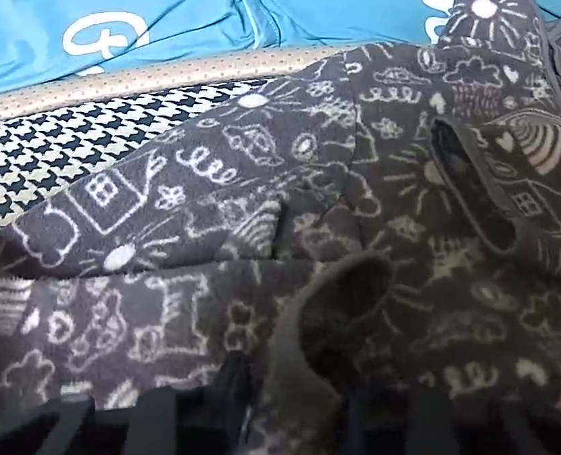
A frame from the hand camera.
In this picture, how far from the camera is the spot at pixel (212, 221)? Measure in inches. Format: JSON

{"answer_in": 8.4}

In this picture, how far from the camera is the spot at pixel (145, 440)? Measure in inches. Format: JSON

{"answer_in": 3.1}

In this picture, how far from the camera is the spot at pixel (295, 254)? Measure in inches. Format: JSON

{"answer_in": 7.5}

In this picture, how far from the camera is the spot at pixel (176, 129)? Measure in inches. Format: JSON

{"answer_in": 10.4}

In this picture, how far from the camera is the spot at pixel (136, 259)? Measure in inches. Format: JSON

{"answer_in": 8.2}

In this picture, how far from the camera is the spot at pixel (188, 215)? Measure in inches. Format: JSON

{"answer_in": 8.7}

